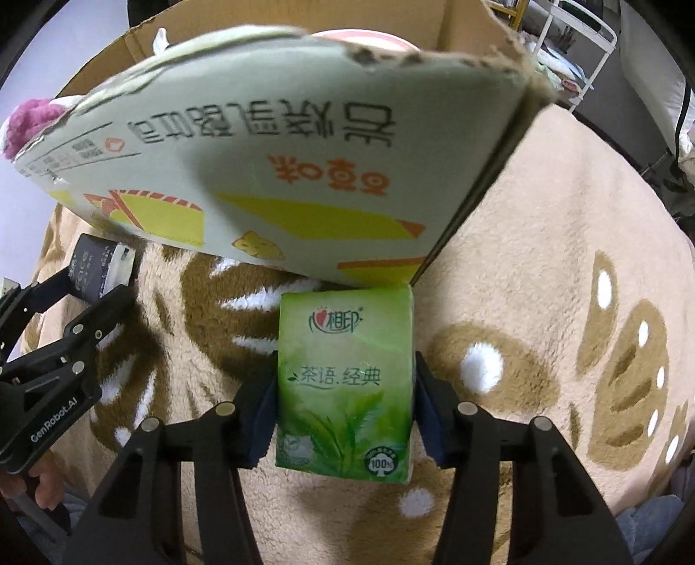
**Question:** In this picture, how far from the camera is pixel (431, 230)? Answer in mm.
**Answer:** 60 millimetres

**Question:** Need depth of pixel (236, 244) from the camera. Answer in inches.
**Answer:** 4.0 inches

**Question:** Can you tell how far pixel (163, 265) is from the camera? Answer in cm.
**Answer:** 13.7 centimetres

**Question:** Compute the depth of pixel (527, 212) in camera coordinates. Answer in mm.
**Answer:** 145 millimetres

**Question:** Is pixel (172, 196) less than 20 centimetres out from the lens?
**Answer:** yes

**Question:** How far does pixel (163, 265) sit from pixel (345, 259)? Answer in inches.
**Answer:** 4.8 inches

